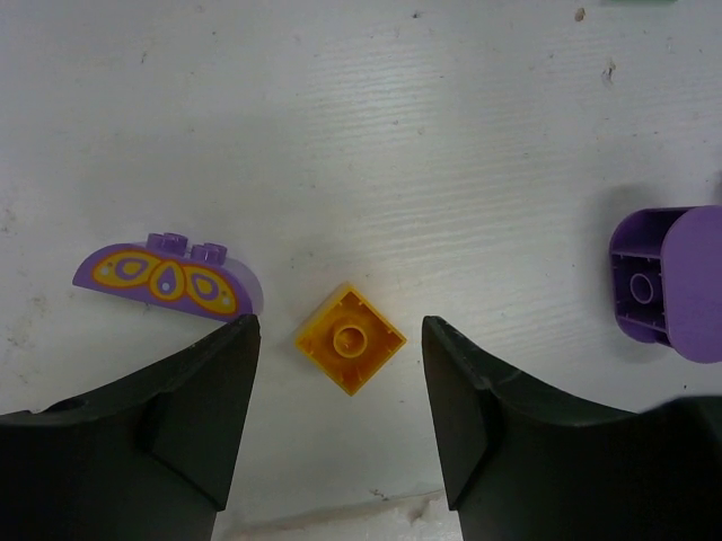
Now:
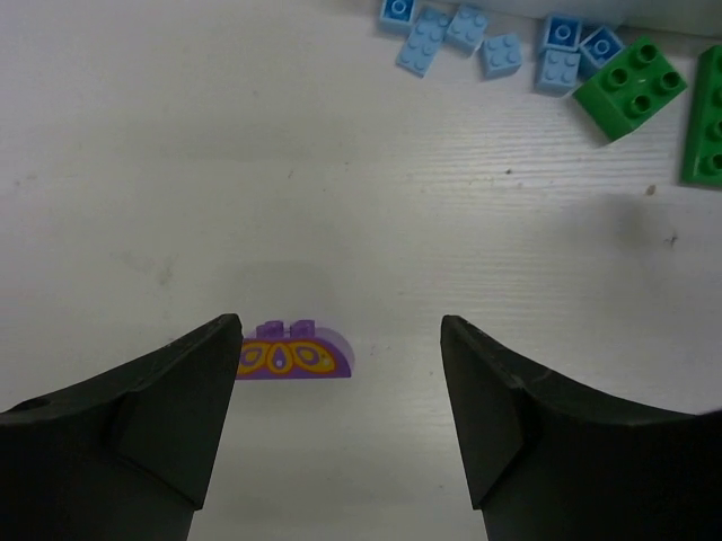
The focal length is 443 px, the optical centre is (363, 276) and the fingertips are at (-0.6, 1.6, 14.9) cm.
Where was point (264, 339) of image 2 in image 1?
[155, 252]
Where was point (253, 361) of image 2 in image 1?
[132, 274]
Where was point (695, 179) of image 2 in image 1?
out of view
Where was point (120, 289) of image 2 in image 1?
out of view
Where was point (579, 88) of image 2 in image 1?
out of view
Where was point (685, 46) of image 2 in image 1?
out of view
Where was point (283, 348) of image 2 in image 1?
[176, 270]
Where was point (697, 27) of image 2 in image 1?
out of view
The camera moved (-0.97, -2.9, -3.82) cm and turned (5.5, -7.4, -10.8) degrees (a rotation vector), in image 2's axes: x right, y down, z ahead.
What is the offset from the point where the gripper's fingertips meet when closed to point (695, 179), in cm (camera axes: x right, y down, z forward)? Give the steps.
In image 1: out of view, so can't triangulate
Estimated depth ≈ 20.9 cm
Right of the camera ≈ 15.9 cm
Down from the camera ≈ -4.7 cm
From the fingertips = (right, down, depth) - fingertips = (15.9, -4.7, 20.9) - (-0.6, 1.6, 14.9) = (16.5, -6.3, 6.0) cm
Between the fingers? no
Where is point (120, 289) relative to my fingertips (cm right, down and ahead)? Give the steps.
In image 1: out of view, so can't triangulate
Estimated depth ≈ 23.2 cm
Right of the camera ≈ -12.9 cm
Down from the camera ≈ 0.6 cm
From the fingertips = (right, down, depth) - fingertips = (-12.9, 0.6, 23.2) - (-0.6, 1.6, 14.9) = (-12.3, -1.0, 8.3) cm
Between the fingers? no
